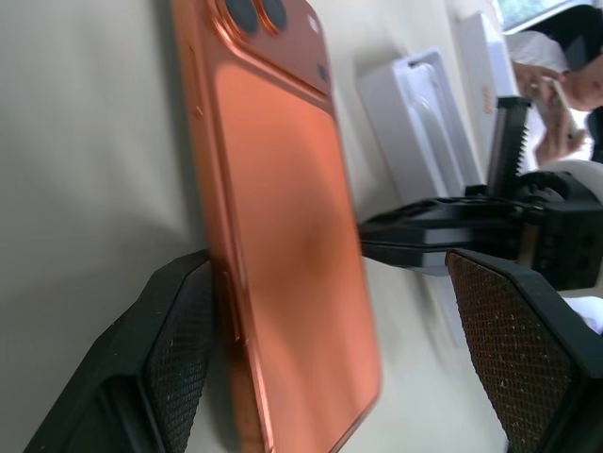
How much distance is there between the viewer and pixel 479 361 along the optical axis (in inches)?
3.35

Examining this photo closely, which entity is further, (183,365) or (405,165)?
(405,165)

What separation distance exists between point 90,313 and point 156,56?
65 millimetres

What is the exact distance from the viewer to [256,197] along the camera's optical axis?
0.321 ft

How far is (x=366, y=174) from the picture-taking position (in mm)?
181

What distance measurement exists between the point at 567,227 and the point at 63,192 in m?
0.16

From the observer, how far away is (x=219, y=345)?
9.4 centimetres

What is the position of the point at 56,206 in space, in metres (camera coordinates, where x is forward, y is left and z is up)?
(0.072, 0.048, 0.004)

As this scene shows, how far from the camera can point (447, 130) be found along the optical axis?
0.24 meters

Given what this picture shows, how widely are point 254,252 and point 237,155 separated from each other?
2.5cm

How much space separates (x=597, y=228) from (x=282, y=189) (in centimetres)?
12.1

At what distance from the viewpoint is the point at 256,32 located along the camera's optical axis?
0.11m

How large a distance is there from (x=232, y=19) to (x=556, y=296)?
100mm

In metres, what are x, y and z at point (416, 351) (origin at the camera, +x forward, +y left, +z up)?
(0.186, -0.058, -0.062)

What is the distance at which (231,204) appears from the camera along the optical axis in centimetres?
9.0

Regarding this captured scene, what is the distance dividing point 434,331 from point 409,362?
0.04 metres

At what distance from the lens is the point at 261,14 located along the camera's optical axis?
0.11 meters

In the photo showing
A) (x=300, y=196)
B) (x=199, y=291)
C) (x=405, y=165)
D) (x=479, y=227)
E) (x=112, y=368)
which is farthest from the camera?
(x=405, y=165)

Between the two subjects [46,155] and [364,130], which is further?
[364,130]

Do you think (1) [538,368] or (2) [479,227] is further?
(2) [479,227]

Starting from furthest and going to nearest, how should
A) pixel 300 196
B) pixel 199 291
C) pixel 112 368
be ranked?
pixel 300 196
pixel 199 291
pixel 112 368

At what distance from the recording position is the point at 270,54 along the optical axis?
0.11m

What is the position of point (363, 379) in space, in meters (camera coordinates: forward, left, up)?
(0.129, -0.022, -0.053)
